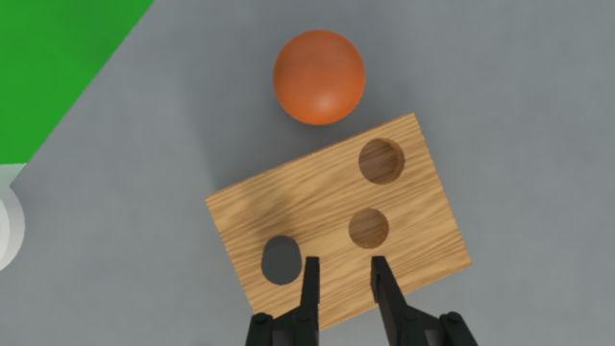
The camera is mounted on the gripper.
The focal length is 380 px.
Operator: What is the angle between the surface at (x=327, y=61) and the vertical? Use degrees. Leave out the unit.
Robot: 81
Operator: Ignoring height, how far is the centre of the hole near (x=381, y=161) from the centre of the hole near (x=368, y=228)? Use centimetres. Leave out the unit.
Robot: 5
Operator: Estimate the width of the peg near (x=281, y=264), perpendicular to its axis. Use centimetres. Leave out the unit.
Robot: 3
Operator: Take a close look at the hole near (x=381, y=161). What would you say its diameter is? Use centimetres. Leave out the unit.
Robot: 3
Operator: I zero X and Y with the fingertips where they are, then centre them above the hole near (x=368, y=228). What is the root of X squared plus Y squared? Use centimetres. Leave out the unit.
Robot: 3
